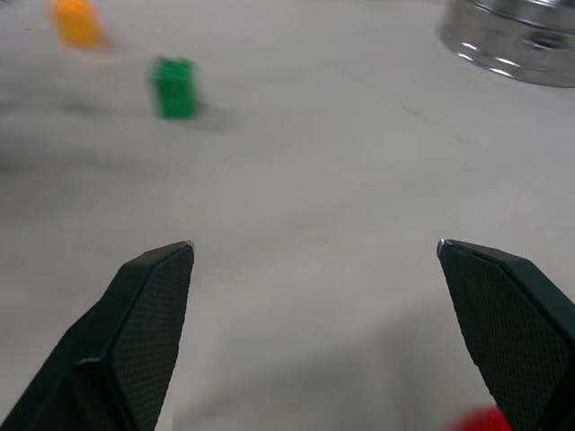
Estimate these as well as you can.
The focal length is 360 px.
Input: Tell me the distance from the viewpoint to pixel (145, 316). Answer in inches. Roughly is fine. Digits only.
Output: 3
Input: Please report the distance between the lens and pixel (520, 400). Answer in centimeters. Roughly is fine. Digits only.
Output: 7
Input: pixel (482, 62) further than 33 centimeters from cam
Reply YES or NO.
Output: YES
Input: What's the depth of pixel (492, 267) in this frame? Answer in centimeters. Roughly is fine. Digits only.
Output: 8
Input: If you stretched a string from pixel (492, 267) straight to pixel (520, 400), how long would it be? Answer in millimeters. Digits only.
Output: 26
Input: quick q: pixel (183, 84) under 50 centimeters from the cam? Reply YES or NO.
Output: YES
